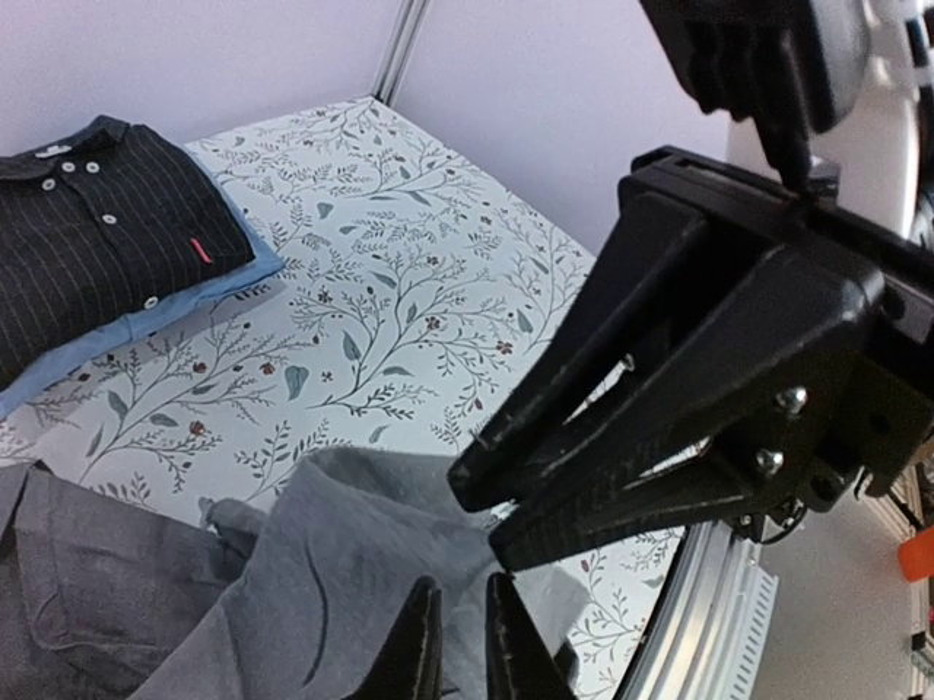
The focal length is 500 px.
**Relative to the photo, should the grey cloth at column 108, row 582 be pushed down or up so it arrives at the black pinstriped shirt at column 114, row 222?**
Up

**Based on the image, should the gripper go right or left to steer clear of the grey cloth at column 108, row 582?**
Right

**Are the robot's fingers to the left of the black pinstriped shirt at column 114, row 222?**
No

